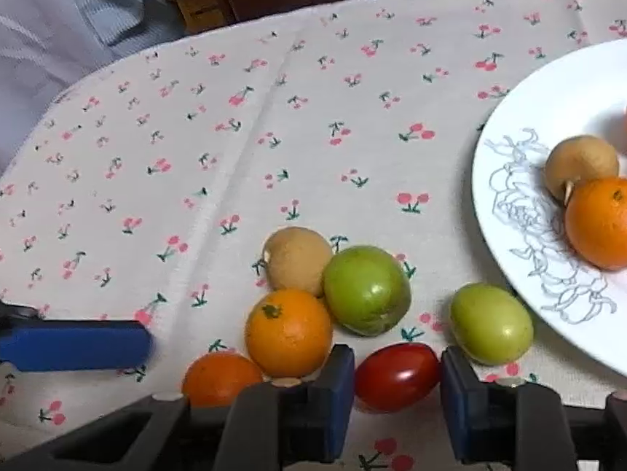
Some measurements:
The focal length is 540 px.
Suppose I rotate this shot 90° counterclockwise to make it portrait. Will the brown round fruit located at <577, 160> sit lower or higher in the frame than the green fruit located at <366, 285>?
higher
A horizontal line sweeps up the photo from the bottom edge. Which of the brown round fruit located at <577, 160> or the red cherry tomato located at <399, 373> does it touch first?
the red cherry tomato
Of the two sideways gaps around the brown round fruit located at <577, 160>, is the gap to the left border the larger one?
yes
